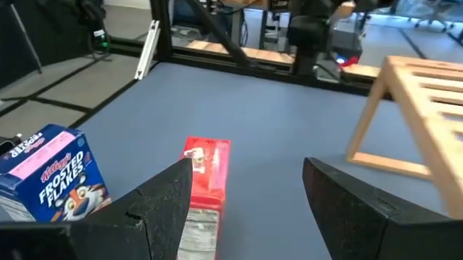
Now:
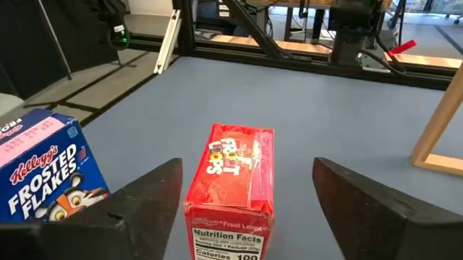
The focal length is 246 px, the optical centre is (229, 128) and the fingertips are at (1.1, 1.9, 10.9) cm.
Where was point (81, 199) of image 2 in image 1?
[86, 192]
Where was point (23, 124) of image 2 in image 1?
[45, 137]
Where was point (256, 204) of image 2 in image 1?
[214, 191]
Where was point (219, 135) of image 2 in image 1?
[191, 145]
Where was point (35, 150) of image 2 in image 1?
[56, 157]
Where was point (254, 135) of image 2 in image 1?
[216, 145]
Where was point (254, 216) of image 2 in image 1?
[213, 199]
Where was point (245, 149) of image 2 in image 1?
[208, 155]
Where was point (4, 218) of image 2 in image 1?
[36, 206]
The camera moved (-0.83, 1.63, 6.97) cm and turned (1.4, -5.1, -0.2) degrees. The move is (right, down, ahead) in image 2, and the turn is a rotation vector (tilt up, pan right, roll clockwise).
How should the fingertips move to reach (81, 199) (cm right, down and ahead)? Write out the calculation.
Same point in image 1: (86, 192)
Lens distortion: small
With the camera's turn undone = (86, 192) rotated by (-1.4, 5.1, 0.2) degrees = (113, 195)
Parallax in x = 113 - 81 = 32 px
Pixels from centre = 113 - 229 = -116 px
Depth = (focal length · move right - pixels from centre · move ahead) / parallax = (246 · (-0.83) - (-116) · 6.97) / 32 = (-204.18 - (-808.52)) / 32 = 604.34 / 32 = 18.9 cm
Right of the camera = (x - centre x) · depth / focal length = (81 - 229) · 18.9 / 246 = -11.4 cm
Down from the camera = (y - centre y) · depth / focal length = (199 - 128) · 18.9 / 246 = 5.5 cm
From the fingertips = (right, down, depth) - fingertips = (-11.4, 5.5, 18.9) - (1.1, 1.9, 10.9) = (-12.5, 3.6, 8.0) cm
Between the fingers? no
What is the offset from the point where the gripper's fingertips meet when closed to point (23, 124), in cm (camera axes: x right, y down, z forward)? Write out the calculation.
Same point in image 1: (45, 137)
Lens distortion: small
With the camera's turn undone = (45, 137) rotated by (-1.4, 5.1, 0.2) degrees = (77, 142)
Parallax in x = 77 - 23 = 54 px
Pixels from centre = 77 - 229 = -152 px
Depth = (focal length · move right - pixels from centre · move ahead) / parallax = (246 · (-0.83) - (-152) · 6.97) / 54 = (-204.18 - (-1059.44)) / 54 = 855.26 / 54 = 15.8 cm
Right of the camera ≈ -13.4 cm
Down from the camera ≈ -0.3 cm
From the fingertips = (right, down, depth) - fingertips = (-13.4, -0.3, 15.8) - (1.1, 1.9, 10.9) = (-14.5, -2.2, 4.9) cm
Between the fingers? no
